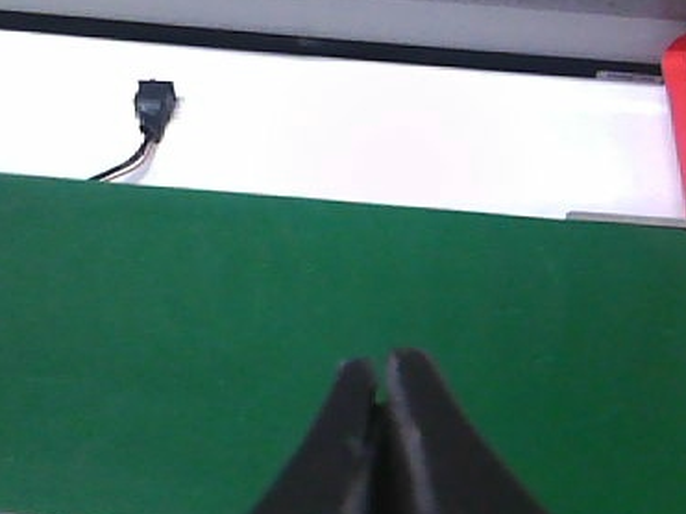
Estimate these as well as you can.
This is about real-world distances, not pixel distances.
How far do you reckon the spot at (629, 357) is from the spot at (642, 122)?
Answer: 21.6cm
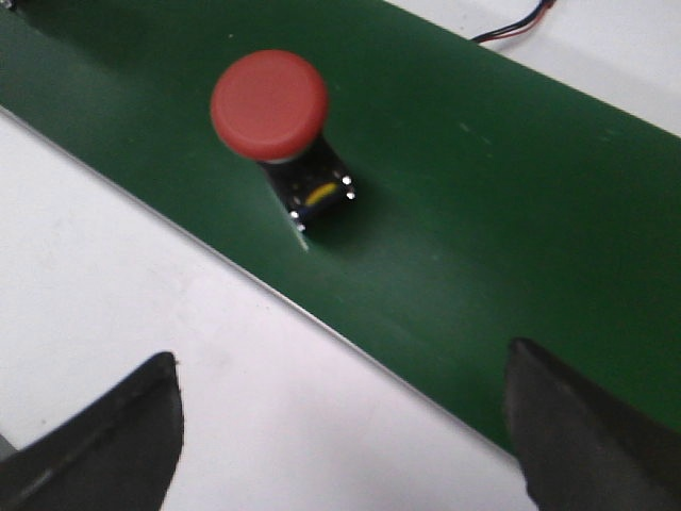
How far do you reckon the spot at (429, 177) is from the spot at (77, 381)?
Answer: 22.2cm
